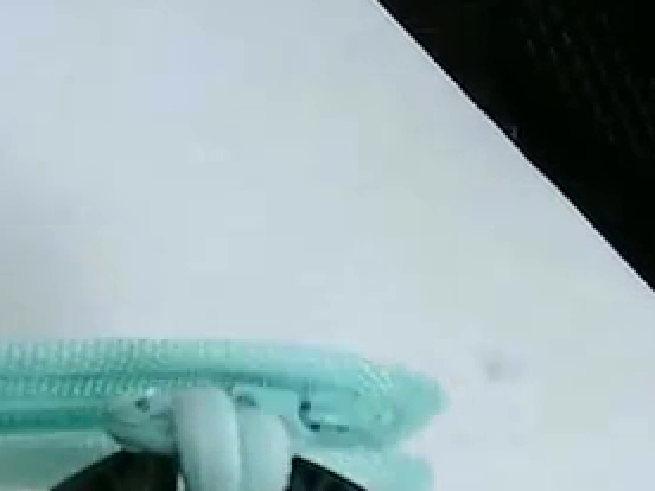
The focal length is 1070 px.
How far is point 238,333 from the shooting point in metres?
0.412

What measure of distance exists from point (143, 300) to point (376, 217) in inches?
4.76

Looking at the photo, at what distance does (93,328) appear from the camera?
1.269ft

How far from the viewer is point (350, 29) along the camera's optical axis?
21.02 inches

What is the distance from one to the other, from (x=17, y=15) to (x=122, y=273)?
13.0cm

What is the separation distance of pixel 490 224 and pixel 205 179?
0.138 meters

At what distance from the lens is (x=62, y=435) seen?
144 mm

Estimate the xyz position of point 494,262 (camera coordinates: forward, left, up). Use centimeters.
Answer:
(48.8, -7.5, -0.8)

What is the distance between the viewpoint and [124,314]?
15.56 inches

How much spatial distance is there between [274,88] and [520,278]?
5.57 inches

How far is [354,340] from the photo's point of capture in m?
0.433

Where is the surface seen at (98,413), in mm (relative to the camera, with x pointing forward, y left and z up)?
(140, 31, -22)

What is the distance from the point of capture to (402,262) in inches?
18.35

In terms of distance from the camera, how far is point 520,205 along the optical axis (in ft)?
1.685

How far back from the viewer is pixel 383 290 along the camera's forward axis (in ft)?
1.484

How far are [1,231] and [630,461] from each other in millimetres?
274

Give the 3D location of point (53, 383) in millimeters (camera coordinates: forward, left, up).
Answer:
(140, 37, -18)

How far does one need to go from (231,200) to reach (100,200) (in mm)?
56
